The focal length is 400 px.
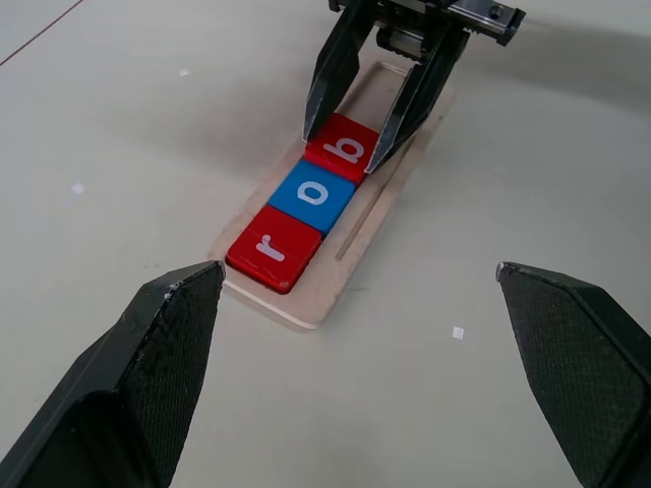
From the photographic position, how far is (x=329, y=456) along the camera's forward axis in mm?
137

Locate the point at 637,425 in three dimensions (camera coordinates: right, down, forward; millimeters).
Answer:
(46, 27, 58)

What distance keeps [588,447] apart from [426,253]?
117 mm

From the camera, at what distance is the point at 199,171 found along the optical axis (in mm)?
189

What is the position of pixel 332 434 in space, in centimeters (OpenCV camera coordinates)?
(0.3, 6.8, 14.2)

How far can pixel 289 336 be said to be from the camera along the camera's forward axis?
0.159m

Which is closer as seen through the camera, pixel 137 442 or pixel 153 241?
pixel 137 442

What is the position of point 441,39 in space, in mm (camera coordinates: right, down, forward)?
(53, -93, 180)

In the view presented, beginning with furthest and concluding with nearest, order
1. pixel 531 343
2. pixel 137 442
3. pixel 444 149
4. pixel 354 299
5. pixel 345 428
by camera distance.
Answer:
pixel 444 149, pixel 354 299, pixel 345 428, pixel 531 343, pixel 137 442

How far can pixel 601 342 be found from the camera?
0.216 feet

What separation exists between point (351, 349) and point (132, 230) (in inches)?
4.17

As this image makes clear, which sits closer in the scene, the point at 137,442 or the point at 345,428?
the point at 137,442

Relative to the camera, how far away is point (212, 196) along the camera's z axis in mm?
183

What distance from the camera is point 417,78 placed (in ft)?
0.607

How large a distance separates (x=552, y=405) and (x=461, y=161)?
0.490ft

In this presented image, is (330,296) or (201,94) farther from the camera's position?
(201,94)

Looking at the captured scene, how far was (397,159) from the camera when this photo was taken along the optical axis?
0.662 ft

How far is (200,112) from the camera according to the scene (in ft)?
0.679

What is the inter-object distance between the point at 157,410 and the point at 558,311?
7.5 cm

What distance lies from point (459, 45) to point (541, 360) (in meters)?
0.154

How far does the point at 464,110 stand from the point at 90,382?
0.219m

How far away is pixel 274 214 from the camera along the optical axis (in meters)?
0.179

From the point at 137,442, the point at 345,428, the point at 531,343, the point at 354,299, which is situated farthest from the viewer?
the point at 354,299
